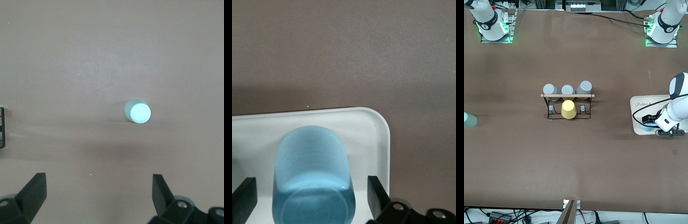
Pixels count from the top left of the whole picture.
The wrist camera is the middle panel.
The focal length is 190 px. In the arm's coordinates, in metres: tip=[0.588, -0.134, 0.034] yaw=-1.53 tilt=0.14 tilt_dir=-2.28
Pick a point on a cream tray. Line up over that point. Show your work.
Cream tray: pixel (240, 131)
Spot straight below the gripper: (312, 180)
Offset right in the image ~ -0.070 m
Offset up in the image ~ 0.036 m
Image right, in the arm's axes = (cos(yaw), sin(yaw)) = (cos(-1.53), sin(-1.53)) = (0.041, -0.999)
Image up, in the arm's axes = (-sin(yaw), cos(yaw)) = (0.999, 0.041)
Move = offset right * image right + offset up * image up = -0.070 * (0.041, -0.999) + 0.036 * (0.999, 0.041) = (0.033, 0.071) m
Target = tip + move = (0.588, -0.134) + (0.033, 0.071) = (0.621, -0.063) m
Length of the move = sqrt(0.033**2 + 0.071**2) = 0.078 m
Lined up to begin with (within 0.02 m)? 0.078 >= 0.02, so no
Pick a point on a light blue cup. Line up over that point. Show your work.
Light blue cup: pixel (312, 170)
Spot straight below the gripper: (312, 180)
Offset right in the image ~ -0.001 m
Offset up in the image ~ 0.029 m
Image right, in the arm's axes = (cos(yaw), sin(yaw)) = (cos(-1.53), sin(-1.53)) = (0.041, -0.999)
Image up, in the arm's axes = (-sin(yaw), cos(yaw)) = (0.999, 0.041)
Move = offset right * image right + offset up * image up = -0.001 * (0.041, -0.999) + 0.029 * (0.999, 0.041) = (0.029, 0.002) m
Target = tip + move = (0.588, -0.134) + (0.029, 0.002) = (0.617, -0.132) m
Length of the move = sqrt(0.029**2 + 0.002**2) = 0.029 m
Lined up to begin with (within 0.02 m)? 0.029 >= 0.02, so no
